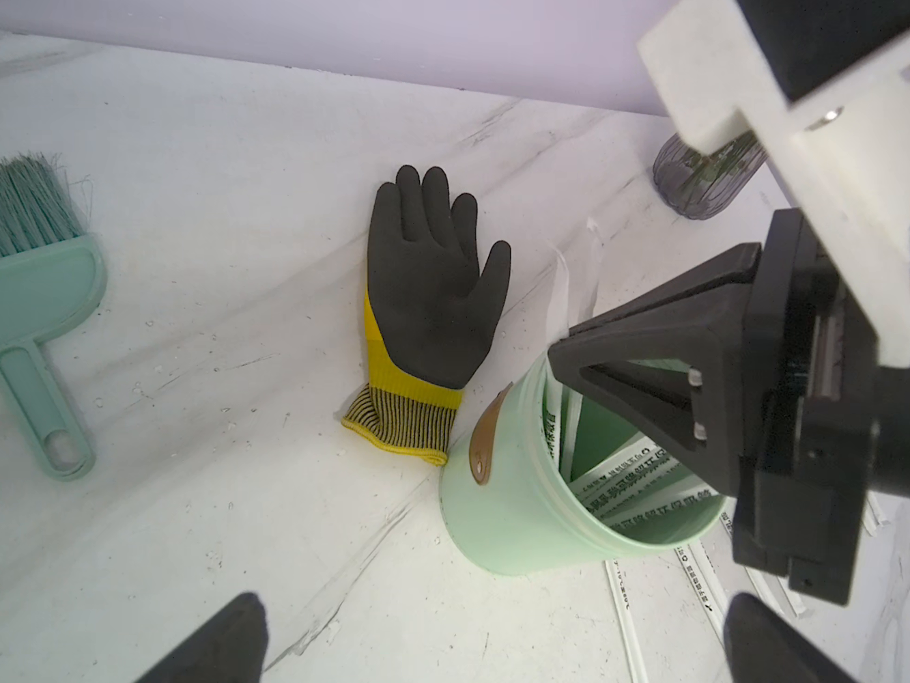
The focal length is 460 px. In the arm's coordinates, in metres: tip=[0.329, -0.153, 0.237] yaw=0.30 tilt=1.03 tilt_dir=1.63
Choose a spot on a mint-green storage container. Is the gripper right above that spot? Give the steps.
Mint-green storage container: at (518, 522)
Spot straight below the gripper: (364, 629)
Error right in the image ≈ 0.056 m
Error up in the image ≈ 0.043 m
Image right, in the arm's axes = (cos(yaw), sin(yaw)) = (cos(0.30), sin(0.30)) = (0.955, 0.296)
Image up, in the arm's axes = (-sin(yaw), cos(yaw)) = (-0.296, 0.955)
Move = error right × image right + error up × image up = 0.056 × (0.955, 0.296) + 0.043 × (-0.296, 0.955) = (0.041, 0.058) m
New position = tip + move = (0.329, -0.153) + (0.041, 0.058) = (0.370, -0.095) m
Distance to move = √(0.041² + 0.058²) = 0.071 m
Lined up (within 0.02 m)? 0.071 ≥ 0.02, so no
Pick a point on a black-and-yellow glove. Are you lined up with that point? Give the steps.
Black-and-yellow glove: at (431, 303)
Spot straight below the gripper: (364, 629)
Error right in the image ≈ 0.018 m
Error up in the image ≈ 0.208 m
Image right, in the arm's axes = (cos(yaw), sin(yaw)) = (cos(0.30), sin(0.30)) = (0.955, 0.296)
Image up, in the arm's axes = (-sin(yaw), cos(yaw)) = (-0.296, 0.955)
Move = error right × image right + error up × image up = 0.018 × (0.955, 0.296) + 0.208 × (-0.296, 0.955) = (-0.044, 0.204) m
New position = tip + move = (0.329, -0.153) + (-0.044, 0.204) = (0.285, 0.051) m
Distance to move = √((-0.044)² + 0.204²) = 0.209 m
Lined up (within 0.02 m)? 0.209 ≥ 0.02, so no
